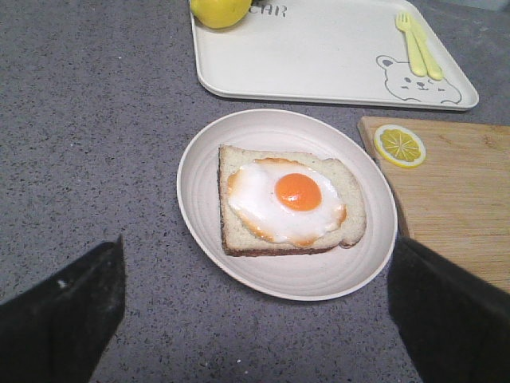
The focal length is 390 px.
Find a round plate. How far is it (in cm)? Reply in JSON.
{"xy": [199, 159], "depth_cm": 35.8}
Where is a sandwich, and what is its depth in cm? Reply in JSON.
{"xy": [290, 200], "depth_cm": 33.6}
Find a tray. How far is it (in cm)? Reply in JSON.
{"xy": [319, 56], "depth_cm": 52.4}
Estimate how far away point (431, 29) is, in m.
0.62
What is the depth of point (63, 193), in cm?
32.2
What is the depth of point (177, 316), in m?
0.28
